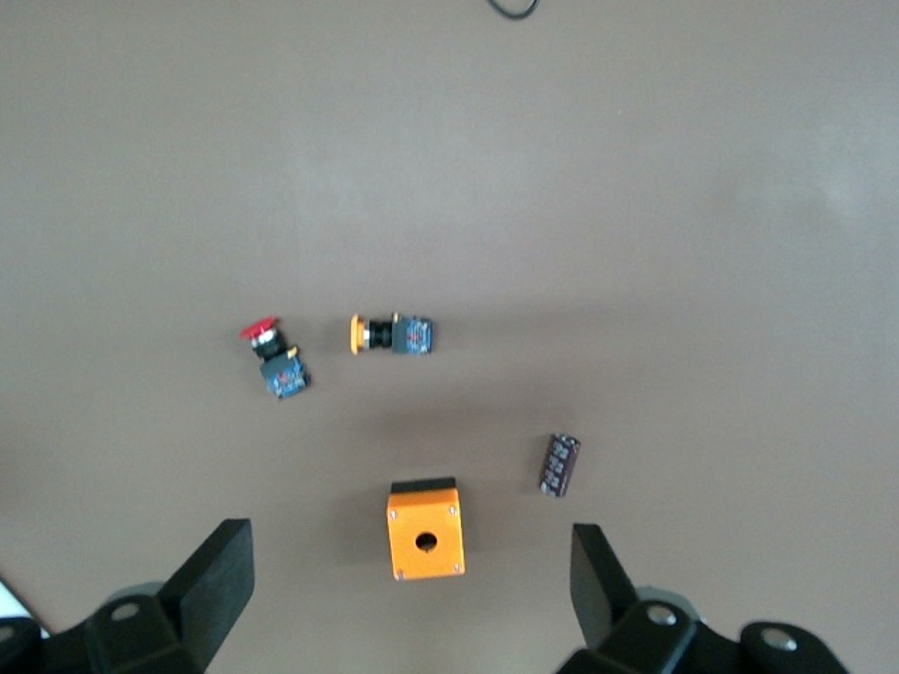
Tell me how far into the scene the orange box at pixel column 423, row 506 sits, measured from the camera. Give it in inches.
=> Roughly 21.1 in.
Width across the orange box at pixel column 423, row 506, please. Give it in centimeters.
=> Roughly 7.1 cm.
